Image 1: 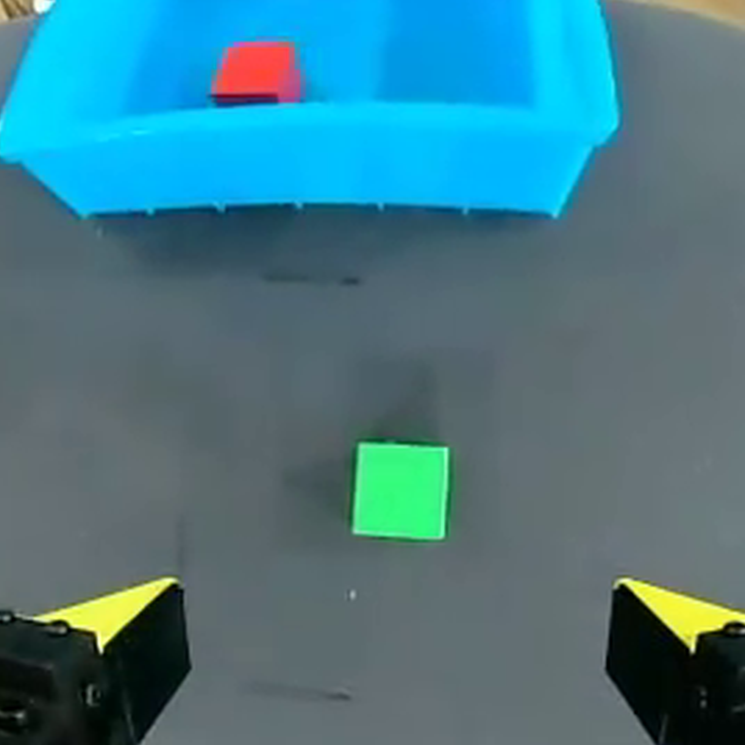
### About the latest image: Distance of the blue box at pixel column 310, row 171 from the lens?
20.1 cm.

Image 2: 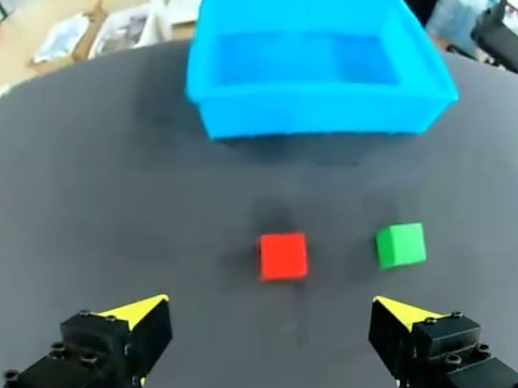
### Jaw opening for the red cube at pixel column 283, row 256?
I'd estimate 3.3 cm.

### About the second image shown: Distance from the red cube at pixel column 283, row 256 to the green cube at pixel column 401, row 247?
Somewhere around 9.1 cm.

